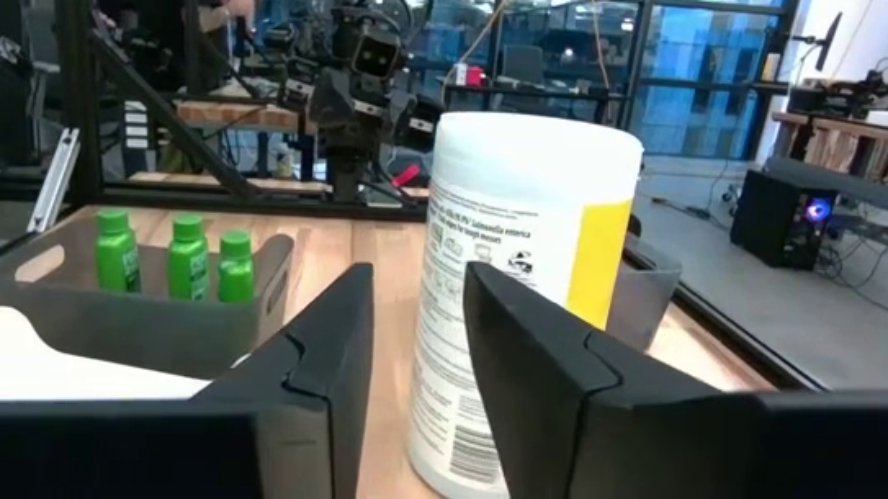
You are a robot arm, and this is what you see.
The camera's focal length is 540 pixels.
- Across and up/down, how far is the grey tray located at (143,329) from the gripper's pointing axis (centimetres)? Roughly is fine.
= 16 left and 14 down
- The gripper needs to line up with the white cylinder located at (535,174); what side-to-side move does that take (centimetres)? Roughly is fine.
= 6 right
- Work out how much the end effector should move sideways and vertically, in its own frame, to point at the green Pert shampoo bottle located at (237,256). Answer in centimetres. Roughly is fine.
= 12 left and 12 down
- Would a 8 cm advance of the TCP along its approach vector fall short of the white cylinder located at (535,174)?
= yes
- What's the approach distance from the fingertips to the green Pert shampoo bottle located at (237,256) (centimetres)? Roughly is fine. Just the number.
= 26
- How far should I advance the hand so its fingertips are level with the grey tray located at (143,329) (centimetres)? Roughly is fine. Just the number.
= 20
